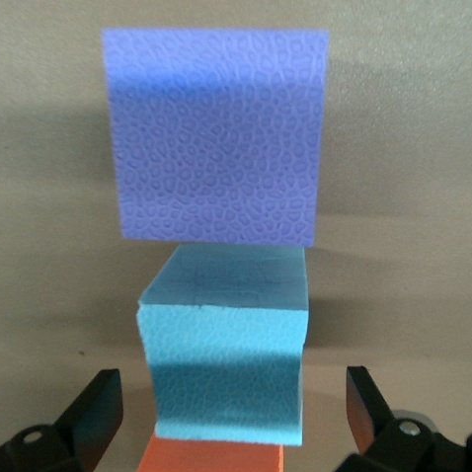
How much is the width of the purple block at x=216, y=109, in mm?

59 millimeters

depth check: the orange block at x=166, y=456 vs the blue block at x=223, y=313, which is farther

the orange block

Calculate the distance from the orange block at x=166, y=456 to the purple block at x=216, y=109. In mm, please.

154 millimeters

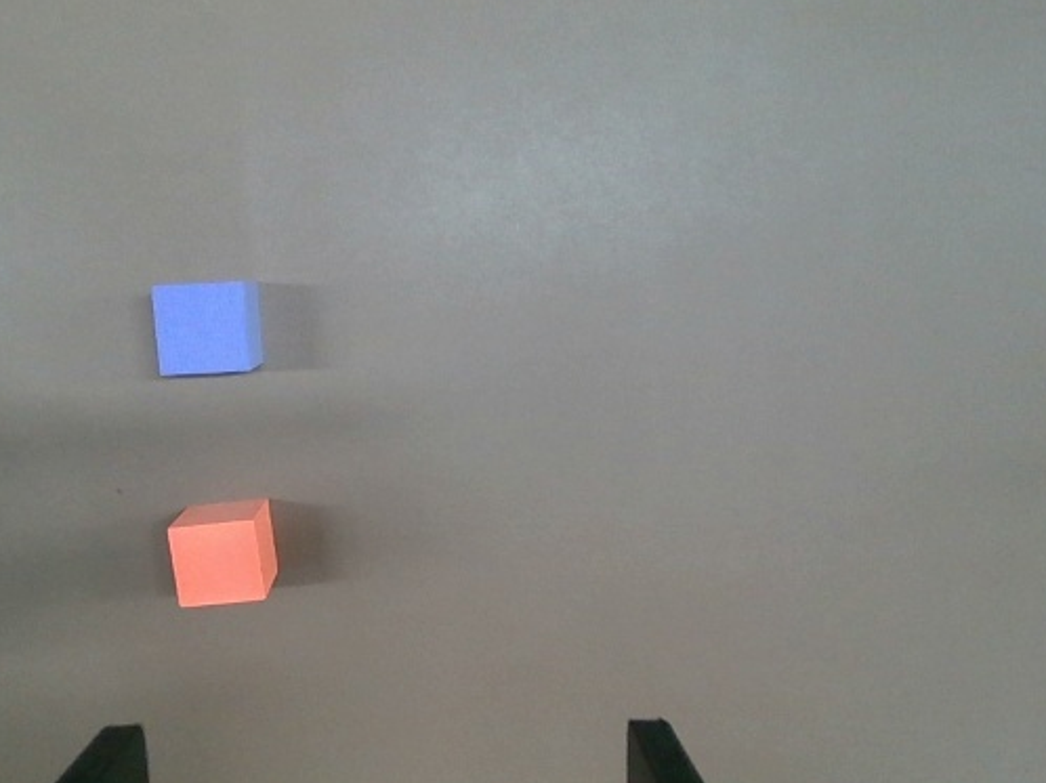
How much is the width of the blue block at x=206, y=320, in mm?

68 millimeters

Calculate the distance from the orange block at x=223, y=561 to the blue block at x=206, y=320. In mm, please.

169 millimeters

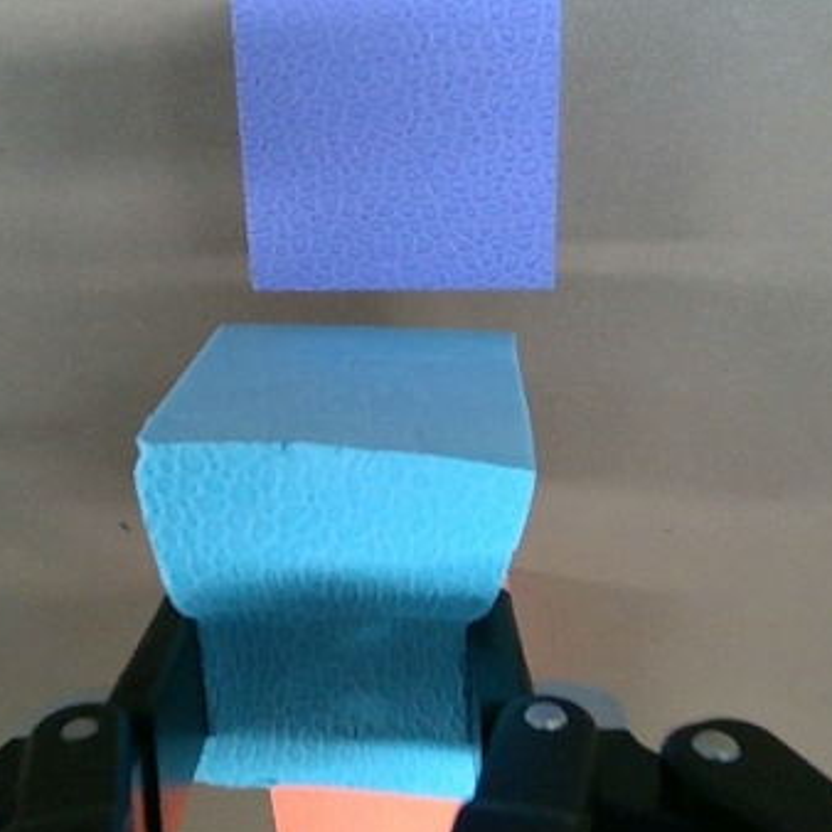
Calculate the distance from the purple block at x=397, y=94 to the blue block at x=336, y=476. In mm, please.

73 millimeters

